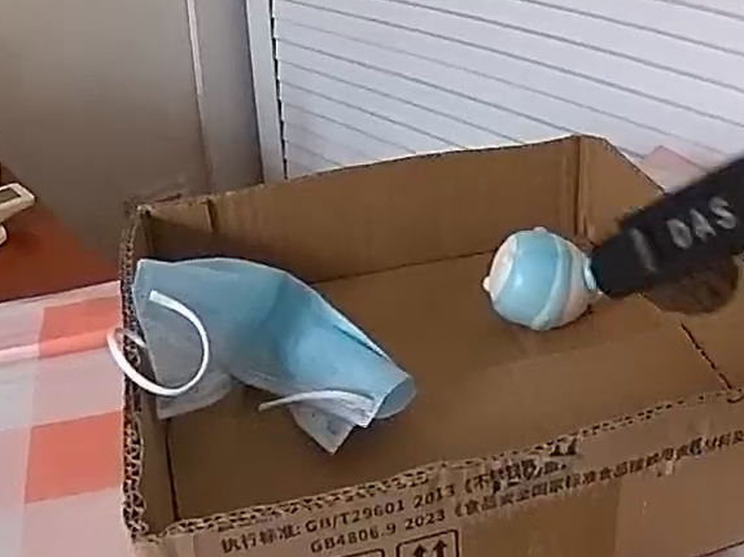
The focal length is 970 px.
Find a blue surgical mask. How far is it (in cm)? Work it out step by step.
Location: (218, 323)
Endpoints: (137, 324), (414, 382)
Span in the image = √((414 − 137)² + (382 − 324)²) = 283 px
Actual span ≈ 11.1 cm
Depth = focal length × actual span / span in the image = 970 × 11.1 / 283 = 38.0 cm
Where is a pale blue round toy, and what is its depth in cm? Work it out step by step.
Location: (542, 288)
Endpoints: (493, 258), (589, 305)
Span in the image = √((589 − 493)² + (305 − 258)²) = 107 px
Actual span ≈ 5.0 cm
Depth = focal length × actual span / span in the image = 970 × 5.0 / 107 = 45.3 cm
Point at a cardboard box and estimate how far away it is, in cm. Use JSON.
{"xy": [635, 439], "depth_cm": 30.6}
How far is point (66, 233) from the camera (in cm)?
75.4
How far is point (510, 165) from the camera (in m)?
0.52
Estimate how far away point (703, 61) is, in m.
0.63
